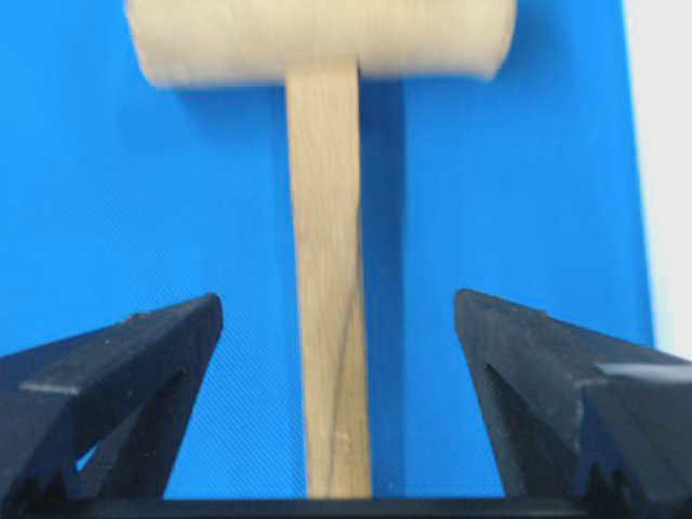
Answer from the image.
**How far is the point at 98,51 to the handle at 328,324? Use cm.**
13.6cm.

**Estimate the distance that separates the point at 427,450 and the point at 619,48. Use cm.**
15.5cm.

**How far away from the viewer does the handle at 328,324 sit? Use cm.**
21.2cm.

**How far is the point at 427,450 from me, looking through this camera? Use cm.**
22.3cm.

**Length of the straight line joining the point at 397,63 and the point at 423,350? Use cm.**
9.4cm.

